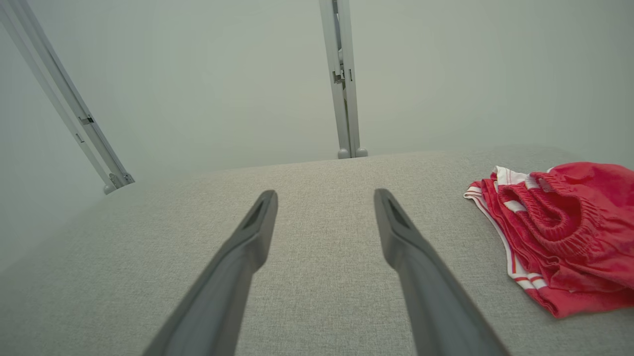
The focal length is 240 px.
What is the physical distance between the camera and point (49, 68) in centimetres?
84.1

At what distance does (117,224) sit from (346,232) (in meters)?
0.43

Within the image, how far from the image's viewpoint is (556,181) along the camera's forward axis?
0.24m

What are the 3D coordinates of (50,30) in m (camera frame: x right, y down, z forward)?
(-0.945, -0.525, 0.805)

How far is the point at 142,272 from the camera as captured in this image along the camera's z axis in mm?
331

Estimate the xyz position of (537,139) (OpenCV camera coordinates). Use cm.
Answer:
(70.6, -11.9, 74.7)

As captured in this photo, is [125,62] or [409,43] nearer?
[409,43]

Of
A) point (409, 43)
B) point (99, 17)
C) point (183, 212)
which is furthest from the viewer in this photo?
point (99, 17)

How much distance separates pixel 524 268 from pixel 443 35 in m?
0.66

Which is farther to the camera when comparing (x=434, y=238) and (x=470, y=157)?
(x=470, y=157)

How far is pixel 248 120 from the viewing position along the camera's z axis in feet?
2.91

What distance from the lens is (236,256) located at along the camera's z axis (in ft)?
0.25

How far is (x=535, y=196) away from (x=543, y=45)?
0.64 meters

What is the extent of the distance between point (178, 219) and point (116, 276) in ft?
0.39

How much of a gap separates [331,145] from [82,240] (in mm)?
706

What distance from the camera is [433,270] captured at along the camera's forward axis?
0.07m

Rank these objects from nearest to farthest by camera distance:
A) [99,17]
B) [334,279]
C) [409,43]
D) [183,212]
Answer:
[334,279], [183,212], [409,43], [99,17]

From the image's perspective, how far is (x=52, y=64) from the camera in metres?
0.85

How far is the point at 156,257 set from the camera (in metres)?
0.35

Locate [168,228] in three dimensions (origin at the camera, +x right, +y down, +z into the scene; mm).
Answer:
(-247, 87, 405)

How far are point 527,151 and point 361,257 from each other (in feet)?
1.37

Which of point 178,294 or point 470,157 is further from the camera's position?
point 470,157

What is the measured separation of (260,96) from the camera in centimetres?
83.3
